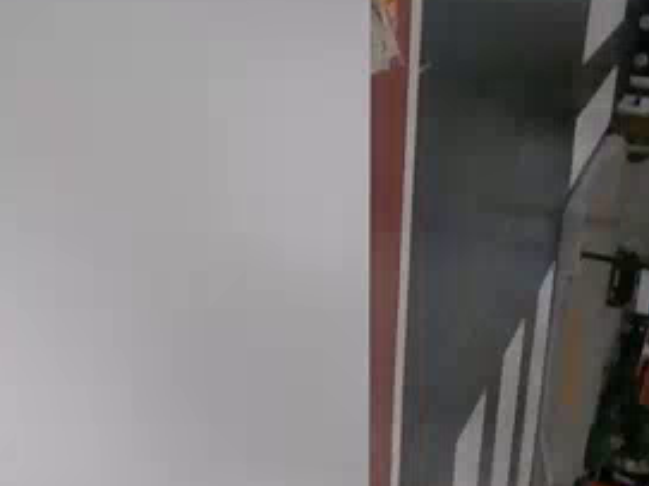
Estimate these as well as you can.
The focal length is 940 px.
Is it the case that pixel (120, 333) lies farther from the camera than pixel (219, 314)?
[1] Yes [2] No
2
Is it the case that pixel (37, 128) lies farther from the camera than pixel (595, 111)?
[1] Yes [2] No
2
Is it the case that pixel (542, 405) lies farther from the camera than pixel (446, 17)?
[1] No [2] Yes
2
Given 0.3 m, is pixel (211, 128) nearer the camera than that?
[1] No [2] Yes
1
